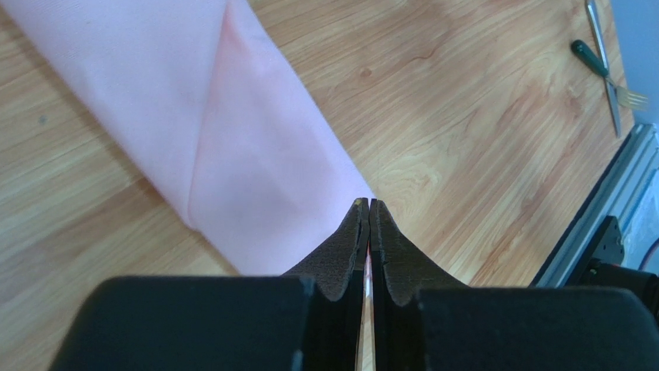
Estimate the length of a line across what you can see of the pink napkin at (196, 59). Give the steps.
Physical size ≈ 8.6 cm
Edges: (110, 133), (253, 12)
Size in pixels = √((253 - 110)² + (133 - 12)²) = 187 px
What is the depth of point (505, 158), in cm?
34.5
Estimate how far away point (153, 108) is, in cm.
16.2
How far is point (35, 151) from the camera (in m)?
0.147
